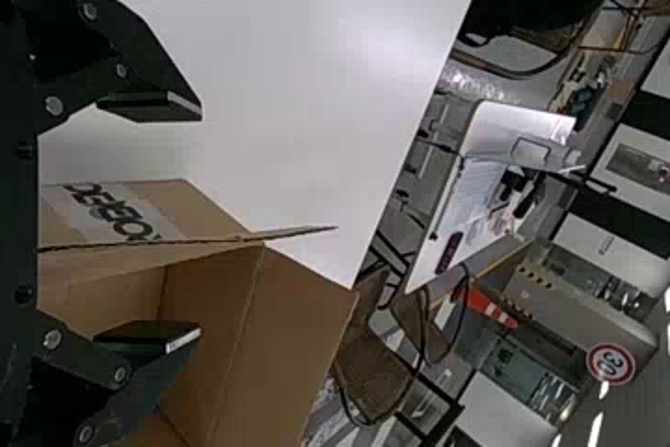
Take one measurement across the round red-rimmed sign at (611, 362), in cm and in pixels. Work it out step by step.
Real size: about 41.6 cm
Opposite edges: (606, 380), (618, 344)
Size in pixels = sqrt((618 - 606)^2 + (380 - 344)^2) = 38 px
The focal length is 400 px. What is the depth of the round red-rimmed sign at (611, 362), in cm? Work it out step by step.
Depth = focal length * real size / size in pixels = 400 * 41.6 / 38 = 437.9 cm
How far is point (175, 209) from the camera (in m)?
0.262
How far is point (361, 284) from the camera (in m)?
1.628
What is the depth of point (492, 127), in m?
1.105
